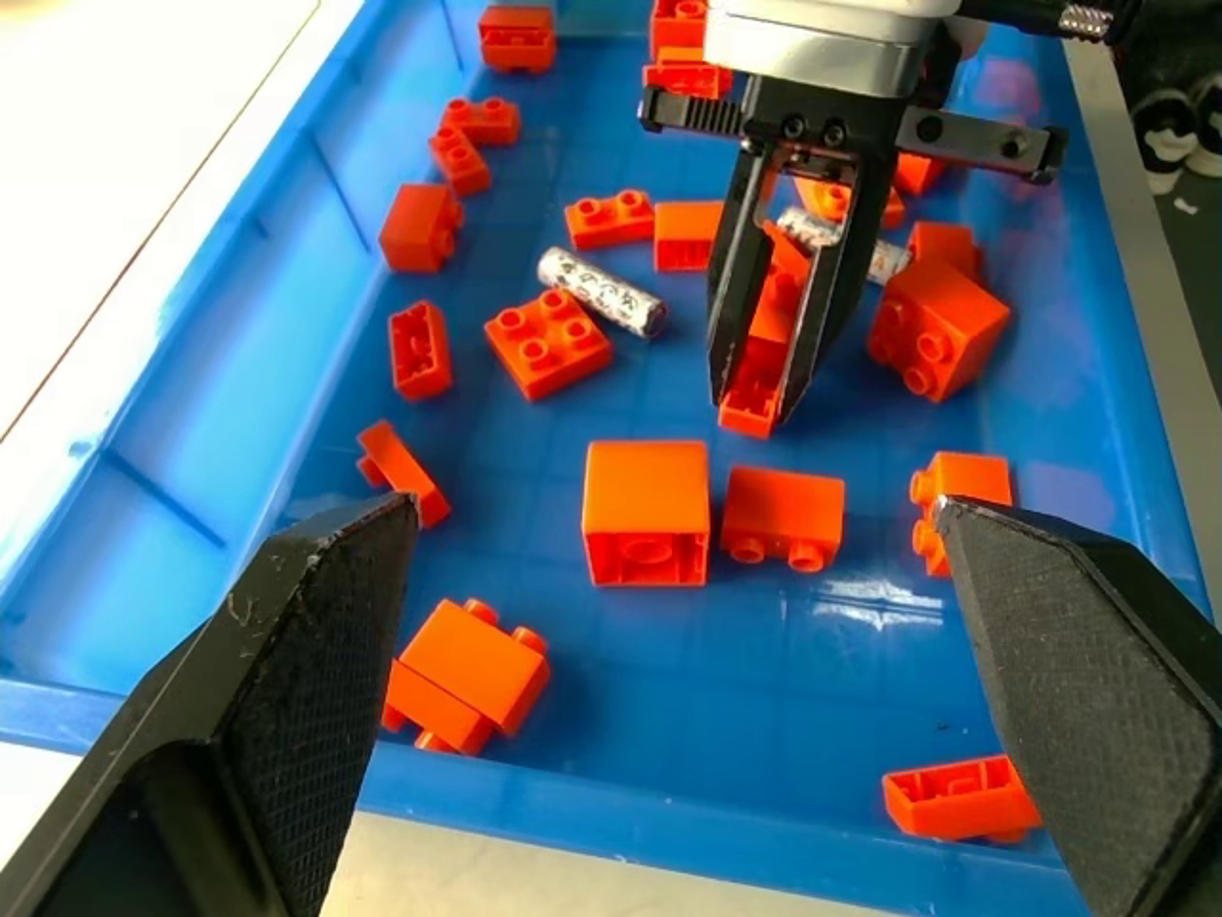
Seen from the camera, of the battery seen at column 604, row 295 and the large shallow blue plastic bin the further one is the battery.
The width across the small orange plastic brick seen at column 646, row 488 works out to 1.2 inches.
